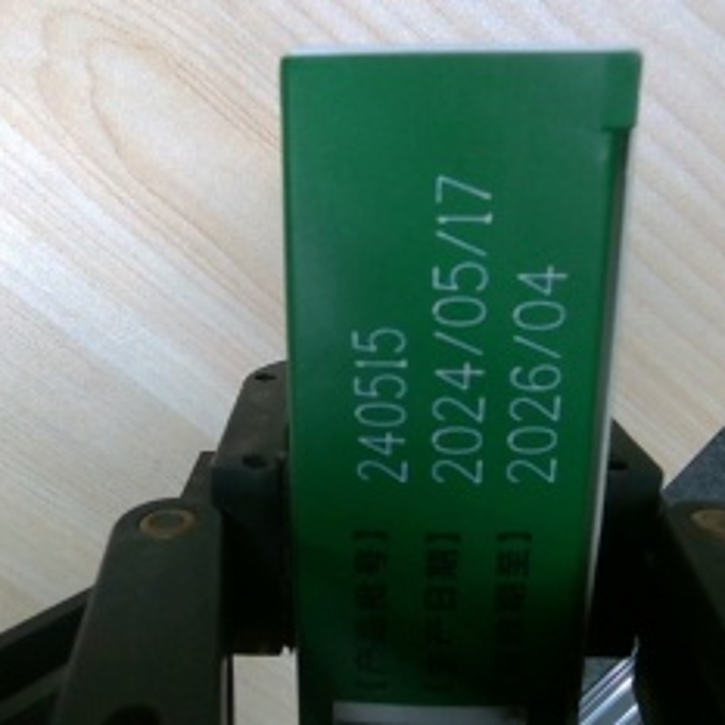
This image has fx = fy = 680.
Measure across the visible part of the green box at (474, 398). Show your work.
Physical span ≈ 3.0 cm
Edges: (290, 398), (605, 398)
Span in the image = 605 − 290 = 315 px
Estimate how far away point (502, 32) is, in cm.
18.1
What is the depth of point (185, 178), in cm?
18.9
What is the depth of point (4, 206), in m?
0.189
